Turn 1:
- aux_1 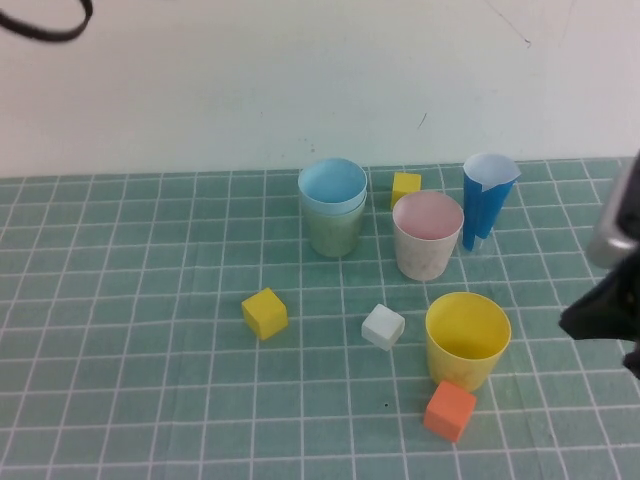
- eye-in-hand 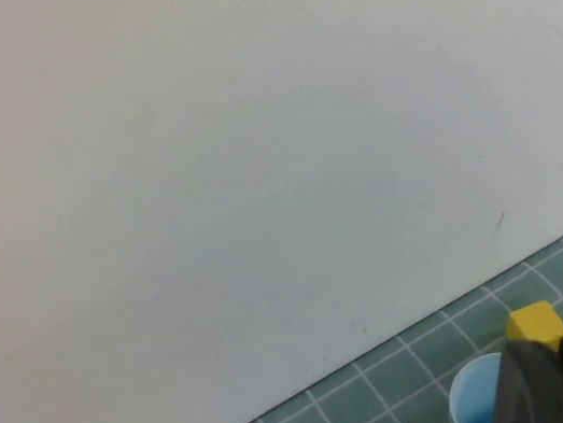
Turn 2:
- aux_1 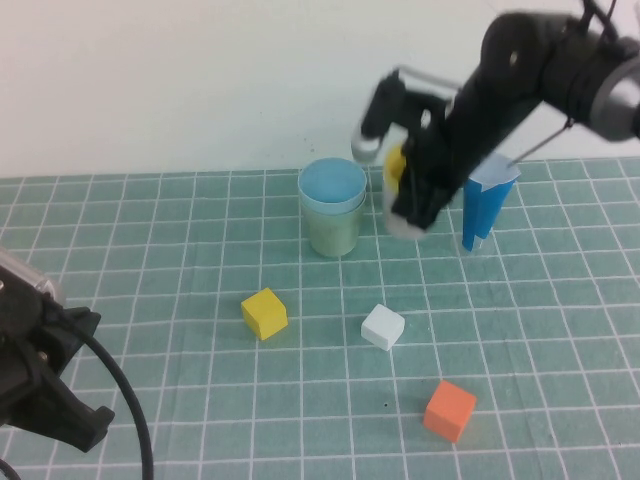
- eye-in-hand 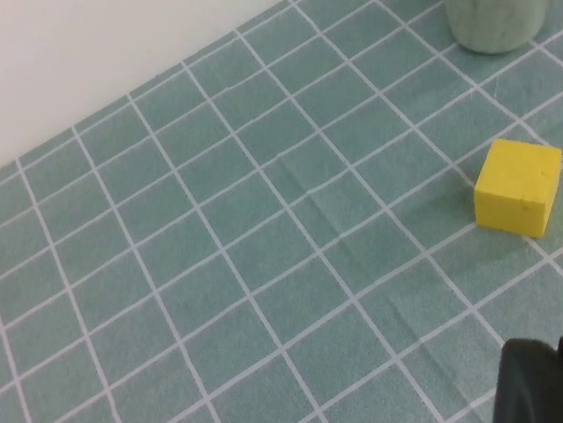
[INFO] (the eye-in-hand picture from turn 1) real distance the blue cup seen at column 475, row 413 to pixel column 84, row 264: 0.291 m
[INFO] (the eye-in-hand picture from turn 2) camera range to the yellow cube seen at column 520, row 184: 0.339 m
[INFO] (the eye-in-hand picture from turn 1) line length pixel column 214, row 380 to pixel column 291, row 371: 0.076 m
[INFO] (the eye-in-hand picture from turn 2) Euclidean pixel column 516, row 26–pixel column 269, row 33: 0.192 m
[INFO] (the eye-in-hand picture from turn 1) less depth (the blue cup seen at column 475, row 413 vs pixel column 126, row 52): Pixel column 126, row 52
